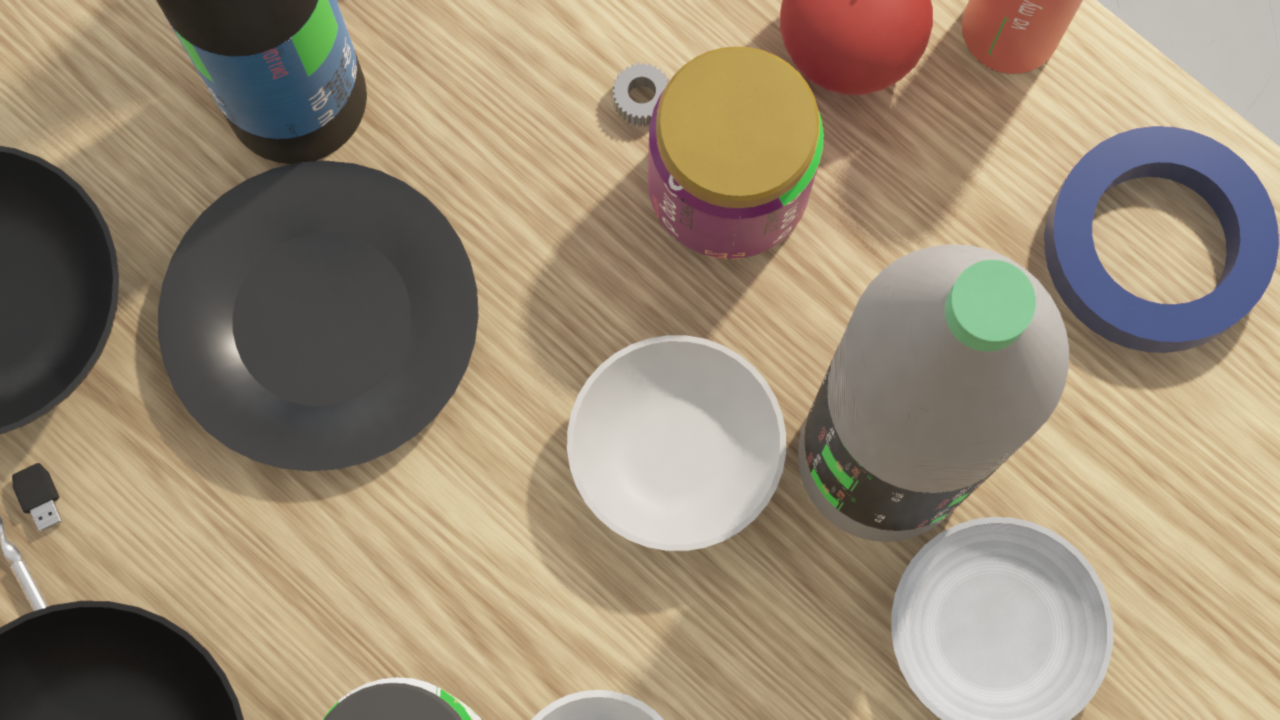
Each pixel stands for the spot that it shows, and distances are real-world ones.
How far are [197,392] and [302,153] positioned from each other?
13.6 centimetres

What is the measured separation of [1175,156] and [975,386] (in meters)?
0.341

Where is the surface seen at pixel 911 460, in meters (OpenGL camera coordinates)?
(0.108, -0.040, -0.770)

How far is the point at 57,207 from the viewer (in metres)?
0.994

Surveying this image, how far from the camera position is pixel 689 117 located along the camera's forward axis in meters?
0.927

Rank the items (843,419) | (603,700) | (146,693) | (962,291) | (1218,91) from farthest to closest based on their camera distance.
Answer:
(1218,91) → (146,693) → (603,700) → (843,419) → (962,291)

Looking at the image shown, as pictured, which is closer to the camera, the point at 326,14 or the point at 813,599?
the point at 326,14

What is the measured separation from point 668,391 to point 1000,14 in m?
0.254

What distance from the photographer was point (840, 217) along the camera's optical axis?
1.017 meters

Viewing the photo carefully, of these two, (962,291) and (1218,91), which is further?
(1218,91)

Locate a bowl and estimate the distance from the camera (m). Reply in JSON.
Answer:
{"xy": [1002, 623], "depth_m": 0.964}

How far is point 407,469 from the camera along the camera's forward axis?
98.5 centimetres

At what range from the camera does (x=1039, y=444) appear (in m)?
0.989

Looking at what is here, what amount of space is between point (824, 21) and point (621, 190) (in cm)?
13.9

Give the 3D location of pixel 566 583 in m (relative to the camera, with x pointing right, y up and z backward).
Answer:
(-0.037, -0.113, -0.972)

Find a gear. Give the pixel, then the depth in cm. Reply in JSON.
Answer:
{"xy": [633, 81], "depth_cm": 102.3}

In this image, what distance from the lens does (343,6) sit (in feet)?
3.421

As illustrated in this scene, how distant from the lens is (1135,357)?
100.0 cm

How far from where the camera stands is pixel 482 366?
3.274ft
